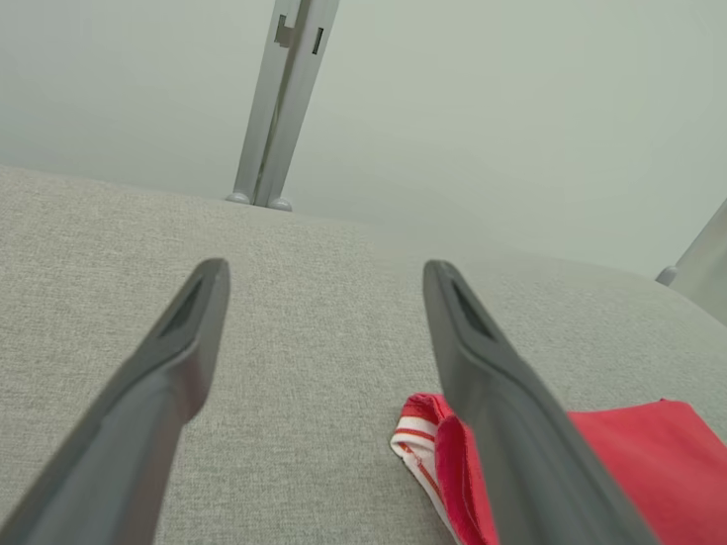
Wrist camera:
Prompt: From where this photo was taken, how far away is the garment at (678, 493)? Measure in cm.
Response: 25.2

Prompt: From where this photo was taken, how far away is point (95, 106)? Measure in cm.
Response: 58.8

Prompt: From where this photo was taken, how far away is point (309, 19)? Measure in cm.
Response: 61.9

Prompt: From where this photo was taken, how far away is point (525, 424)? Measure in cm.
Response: 7.3

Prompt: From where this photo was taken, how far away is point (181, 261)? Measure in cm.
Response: 32.3

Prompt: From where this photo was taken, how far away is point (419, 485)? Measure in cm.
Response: 24.8

